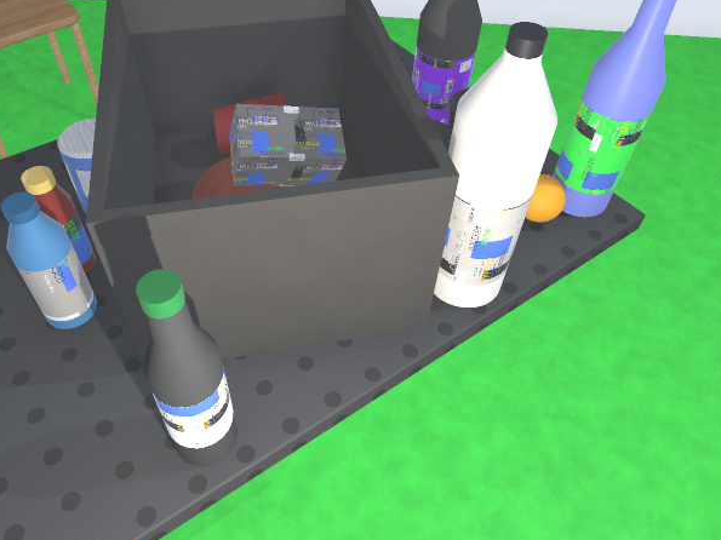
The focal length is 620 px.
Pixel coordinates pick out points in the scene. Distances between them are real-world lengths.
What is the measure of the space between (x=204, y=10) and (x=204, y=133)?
0.607 ft

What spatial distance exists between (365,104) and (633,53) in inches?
11.72

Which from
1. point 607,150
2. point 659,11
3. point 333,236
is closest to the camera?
point 333,236

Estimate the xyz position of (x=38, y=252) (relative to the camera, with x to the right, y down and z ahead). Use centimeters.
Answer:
(-30.5, -1.6, 56.8)

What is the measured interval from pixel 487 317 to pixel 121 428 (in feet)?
1.316

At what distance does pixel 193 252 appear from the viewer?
51.1cm

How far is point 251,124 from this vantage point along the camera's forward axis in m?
0.691

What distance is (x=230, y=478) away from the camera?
56.6 centimetres

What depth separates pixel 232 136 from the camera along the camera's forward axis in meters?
0.728

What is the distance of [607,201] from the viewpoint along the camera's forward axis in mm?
799

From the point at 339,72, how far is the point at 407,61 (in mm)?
212

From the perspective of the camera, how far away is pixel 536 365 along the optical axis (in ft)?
5.690

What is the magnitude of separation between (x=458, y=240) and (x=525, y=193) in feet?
0.275

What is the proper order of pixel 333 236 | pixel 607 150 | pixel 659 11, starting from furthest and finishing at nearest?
1. pixel 607 150
2. pixel 659 11
3. pixel 333 236

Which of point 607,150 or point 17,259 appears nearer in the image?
point 17,259

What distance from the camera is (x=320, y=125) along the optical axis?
719 millimetres

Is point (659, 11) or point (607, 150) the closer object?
point (659, 11)

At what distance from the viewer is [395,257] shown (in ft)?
1.896

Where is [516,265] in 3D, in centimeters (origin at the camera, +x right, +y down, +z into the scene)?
(18.5, -0.5, 74.6)

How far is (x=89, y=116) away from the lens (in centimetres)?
235.5

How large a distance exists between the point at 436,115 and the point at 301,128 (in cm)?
20.7

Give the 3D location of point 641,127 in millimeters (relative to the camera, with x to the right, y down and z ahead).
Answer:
(315, -160, 706)
